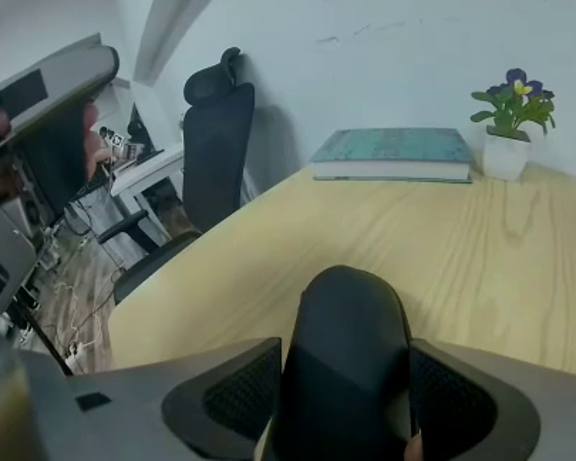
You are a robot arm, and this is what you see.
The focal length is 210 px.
Question: Which is farther from the spot the photo was taken from, the surface at column 421, row 352 or the surface at column 360, row 108?
Answer: The surface at column 360, row 108

Question: Farther one, the surface at column 363, row 387 or the surface at column 202, row 209?
Answer: The surface at column 202, row 209

Question: How far is the tabletop at pixel column 518, row 256 from where the picture was taken (inches)?
Answer: 4.9 inches

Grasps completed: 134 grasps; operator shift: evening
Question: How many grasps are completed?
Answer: 134 grasps

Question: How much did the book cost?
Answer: I can't tell the book's price from a photo.

Question: For this image, determine the depth of the surface at column 288, row 296. Answer in inches.
Answer: 7.6 inches

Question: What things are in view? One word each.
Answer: Book, flowers, pot, table, chair, desk, gripper, wall, floor

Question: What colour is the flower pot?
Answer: White

